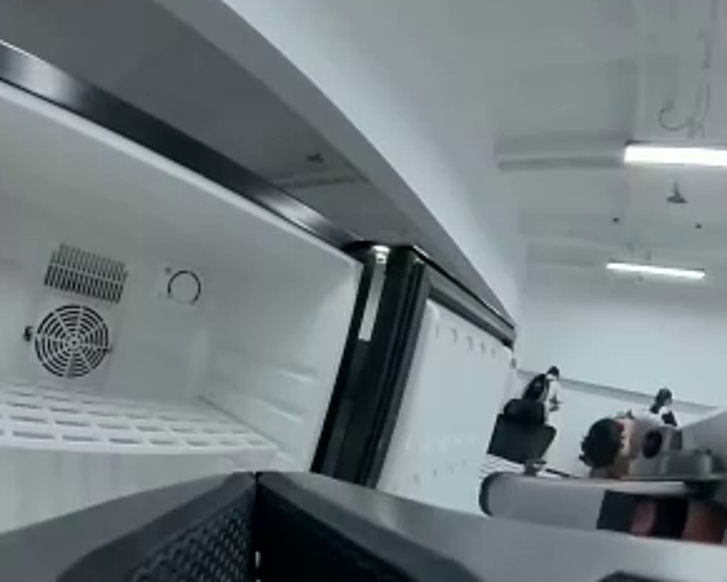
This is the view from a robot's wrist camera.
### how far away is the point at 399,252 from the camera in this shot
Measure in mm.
345 millimeters, roughly.

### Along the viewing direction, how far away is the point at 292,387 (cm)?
36.8 centimeters or so.

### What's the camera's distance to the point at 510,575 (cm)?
Estimated at 5.7 centimeters.

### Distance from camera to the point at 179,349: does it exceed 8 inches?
Yes.

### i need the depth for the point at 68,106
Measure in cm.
Its depth is about 12.9 centimeters.

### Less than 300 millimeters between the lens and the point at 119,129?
Yes.

